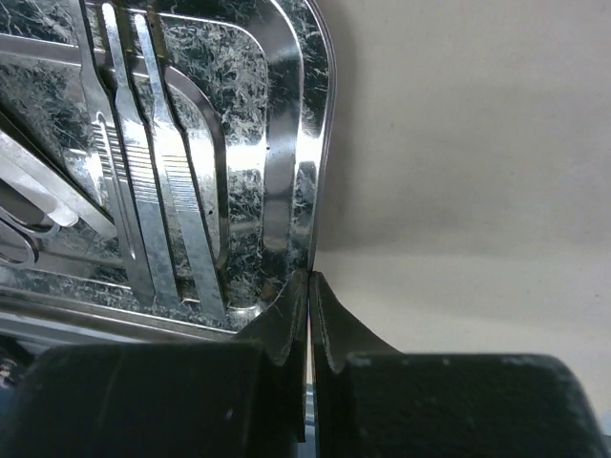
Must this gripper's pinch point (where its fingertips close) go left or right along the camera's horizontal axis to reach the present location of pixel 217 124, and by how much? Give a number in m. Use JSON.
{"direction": "left", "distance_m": 0.030}

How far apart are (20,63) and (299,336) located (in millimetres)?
128

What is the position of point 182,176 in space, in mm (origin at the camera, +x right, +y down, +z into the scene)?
(-47, -21, 137)

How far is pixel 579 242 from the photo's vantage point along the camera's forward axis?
0.134m

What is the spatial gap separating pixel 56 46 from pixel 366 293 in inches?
5.93

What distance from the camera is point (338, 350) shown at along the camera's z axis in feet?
0.240

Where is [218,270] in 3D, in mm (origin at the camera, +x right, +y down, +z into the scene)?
(-41, 15, 163)

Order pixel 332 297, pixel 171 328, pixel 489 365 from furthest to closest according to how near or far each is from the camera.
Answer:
1. pixel 171 328
2. pixel 332 297
3. pixel 489 365

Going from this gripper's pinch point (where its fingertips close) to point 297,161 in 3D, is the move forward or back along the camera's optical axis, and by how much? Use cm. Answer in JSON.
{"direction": "back", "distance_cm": 2.4}

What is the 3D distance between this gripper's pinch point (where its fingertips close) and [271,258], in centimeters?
1.8

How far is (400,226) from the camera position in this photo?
0.477 feet

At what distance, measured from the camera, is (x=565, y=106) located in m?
0.102

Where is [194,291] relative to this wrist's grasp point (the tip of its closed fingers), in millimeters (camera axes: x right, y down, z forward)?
(-53, 8, 23)

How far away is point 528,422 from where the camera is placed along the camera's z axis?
3.0 centimetres

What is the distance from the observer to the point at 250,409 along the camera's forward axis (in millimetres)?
33

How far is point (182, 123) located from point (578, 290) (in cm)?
16.4

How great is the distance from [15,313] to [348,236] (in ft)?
0.622

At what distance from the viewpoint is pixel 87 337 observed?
0.206 m

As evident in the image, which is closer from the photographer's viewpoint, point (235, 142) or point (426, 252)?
point (235, 142)

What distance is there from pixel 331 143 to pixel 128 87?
6.8 centimetres

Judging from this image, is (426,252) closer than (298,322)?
No

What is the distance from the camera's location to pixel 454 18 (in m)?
0.093

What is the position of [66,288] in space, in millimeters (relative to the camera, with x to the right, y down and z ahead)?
(-125, 27, 188)

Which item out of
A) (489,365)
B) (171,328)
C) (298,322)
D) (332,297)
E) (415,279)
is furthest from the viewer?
(171,328)

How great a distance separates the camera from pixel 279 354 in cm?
7.1

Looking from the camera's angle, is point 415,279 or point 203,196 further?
point 415,279

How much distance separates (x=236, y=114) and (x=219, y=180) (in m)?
0.026
